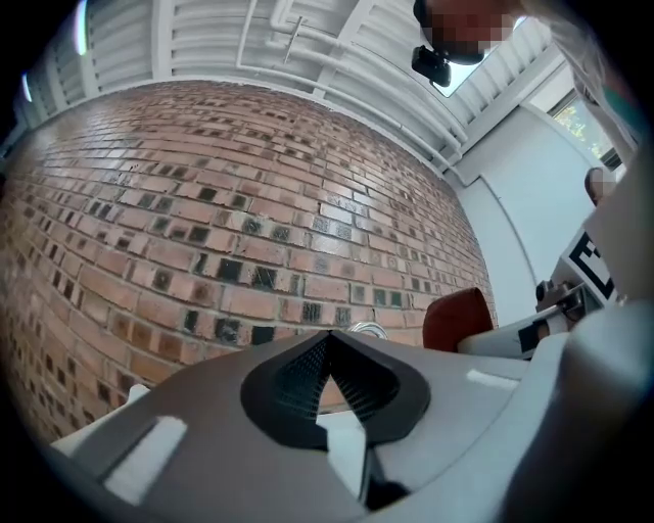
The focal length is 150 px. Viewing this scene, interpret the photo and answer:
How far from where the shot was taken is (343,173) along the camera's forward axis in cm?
57.8

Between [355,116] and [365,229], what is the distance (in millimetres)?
1166

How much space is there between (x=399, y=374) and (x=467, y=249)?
129.6 cm

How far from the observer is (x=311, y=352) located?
83 millimetres

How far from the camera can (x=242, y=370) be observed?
0.057m

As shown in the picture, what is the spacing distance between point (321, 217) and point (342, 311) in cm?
27.1

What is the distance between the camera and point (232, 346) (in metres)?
0.248

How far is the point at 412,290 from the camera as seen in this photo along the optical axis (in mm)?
493

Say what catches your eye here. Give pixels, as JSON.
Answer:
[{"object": "faucet", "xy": [366, 330]}]

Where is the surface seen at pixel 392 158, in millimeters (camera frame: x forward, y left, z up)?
(884, -437, 680)

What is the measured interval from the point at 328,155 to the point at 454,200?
1.393 metres

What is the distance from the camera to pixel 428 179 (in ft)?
3.520

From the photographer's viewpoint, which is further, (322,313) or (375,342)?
(322,313)

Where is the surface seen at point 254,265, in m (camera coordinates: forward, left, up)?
(0.325, 0.162, -0.012)

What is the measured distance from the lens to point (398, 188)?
28.56 inches

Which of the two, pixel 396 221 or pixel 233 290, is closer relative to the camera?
pixel 233 290

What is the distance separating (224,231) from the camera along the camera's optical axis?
320 millimetres
